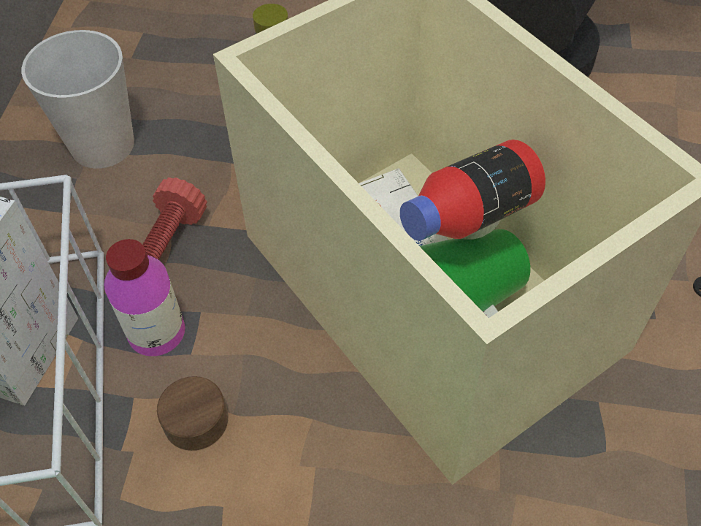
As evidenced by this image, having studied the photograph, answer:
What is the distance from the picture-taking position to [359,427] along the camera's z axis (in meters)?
0.671

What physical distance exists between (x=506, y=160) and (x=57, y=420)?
364 millimetres

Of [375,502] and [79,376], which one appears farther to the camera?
[79,376]

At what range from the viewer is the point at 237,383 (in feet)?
2.281

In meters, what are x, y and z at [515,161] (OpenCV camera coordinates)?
(0.122, -0.075, 0.613)

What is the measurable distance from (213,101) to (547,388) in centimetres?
48.0

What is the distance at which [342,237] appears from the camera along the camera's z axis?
57.0 cm

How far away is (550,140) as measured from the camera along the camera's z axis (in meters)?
0.638

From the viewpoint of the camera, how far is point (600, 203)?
2.049 feet

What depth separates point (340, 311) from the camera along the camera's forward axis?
659 millimetres

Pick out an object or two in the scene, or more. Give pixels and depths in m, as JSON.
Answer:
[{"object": "bottle", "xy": [143, 299], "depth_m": 0.646}, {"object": "cup", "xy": [89, 112], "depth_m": 0.762}]

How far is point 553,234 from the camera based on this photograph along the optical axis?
0.698m

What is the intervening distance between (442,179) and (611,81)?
1.305 ft

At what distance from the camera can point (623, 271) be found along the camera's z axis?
0.530m

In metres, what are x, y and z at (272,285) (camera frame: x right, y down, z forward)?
(-0.071, 0.020, 0.752)

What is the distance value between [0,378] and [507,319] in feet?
1.337

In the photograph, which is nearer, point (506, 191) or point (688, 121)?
point (506, 191)

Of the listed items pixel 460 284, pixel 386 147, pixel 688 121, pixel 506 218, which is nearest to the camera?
pixel 460 284
